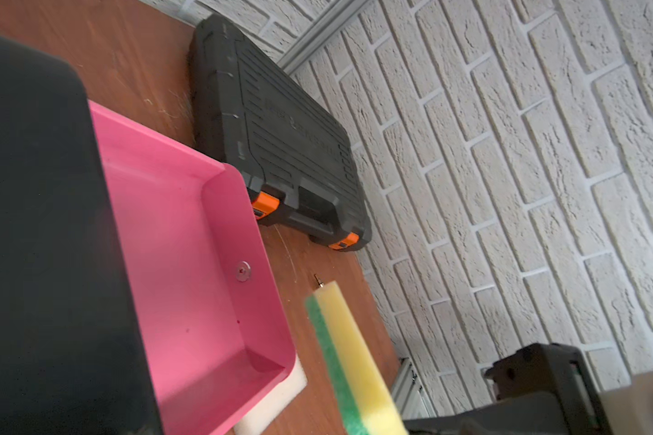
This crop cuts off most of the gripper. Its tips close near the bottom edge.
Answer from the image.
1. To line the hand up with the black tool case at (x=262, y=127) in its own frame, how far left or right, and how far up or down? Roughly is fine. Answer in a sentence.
To center the black tool case at (x=262, y=127) on the tool axis, the gripper moves 6 centimeters left and 5 centimeters up.
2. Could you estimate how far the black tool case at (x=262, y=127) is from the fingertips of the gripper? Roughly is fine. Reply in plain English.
Straight-line range from the fingertips to the black tool case at (x=262, y=127): 40 centimeters.
